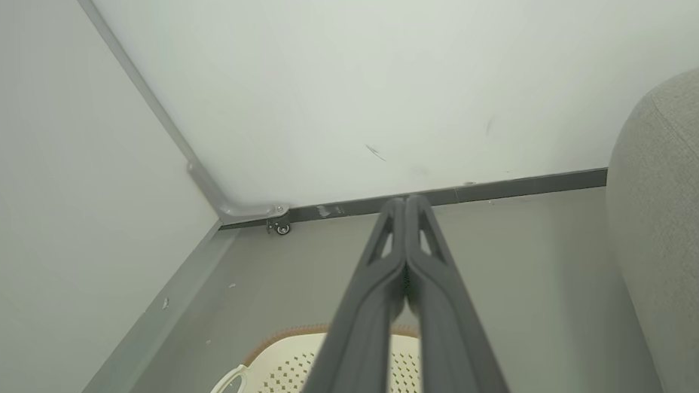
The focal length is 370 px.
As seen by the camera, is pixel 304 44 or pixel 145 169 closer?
pixel 304 44

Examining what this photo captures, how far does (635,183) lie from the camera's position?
39.4 centimetres

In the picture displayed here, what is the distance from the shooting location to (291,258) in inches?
38.33

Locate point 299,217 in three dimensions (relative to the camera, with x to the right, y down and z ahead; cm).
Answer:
(-14.2, 5.9, 109.3)

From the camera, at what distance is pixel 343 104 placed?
2.777 ft

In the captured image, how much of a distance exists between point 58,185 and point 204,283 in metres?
0.40

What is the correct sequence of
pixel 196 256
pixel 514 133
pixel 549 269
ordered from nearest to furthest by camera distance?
pixel 549 269 → pixel 514 133 → pixel 196 256

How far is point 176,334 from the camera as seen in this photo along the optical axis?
0.90 m

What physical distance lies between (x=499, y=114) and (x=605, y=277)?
0.37m

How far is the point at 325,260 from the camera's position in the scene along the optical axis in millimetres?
920

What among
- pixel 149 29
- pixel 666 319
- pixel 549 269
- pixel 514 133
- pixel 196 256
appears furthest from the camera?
pixel 196 256

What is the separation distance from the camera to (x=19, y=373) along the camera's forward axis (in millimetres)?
644

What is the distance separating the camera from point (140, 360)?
0.85 meters

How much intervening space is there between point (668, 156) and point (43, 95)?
3.294ft

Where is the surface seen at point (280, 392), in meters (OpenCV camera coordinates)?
(-0.108, 0.307, 0.576)

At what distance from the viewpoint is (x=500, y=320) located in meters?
0.62

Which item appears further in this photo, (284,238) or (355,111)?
(284,238)

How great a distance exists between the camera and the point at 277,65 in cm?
84.4

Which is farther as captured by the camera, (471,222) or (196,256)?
(196,256)

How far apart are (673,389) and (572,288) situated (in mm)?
346

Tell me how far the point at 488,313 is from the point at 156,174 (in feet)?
2.72

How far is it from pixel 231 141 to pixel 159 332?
49.5 centimetres

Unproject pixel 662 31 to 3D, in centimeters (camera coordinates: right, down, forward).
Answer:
(51.3, -27.4, 57.8)
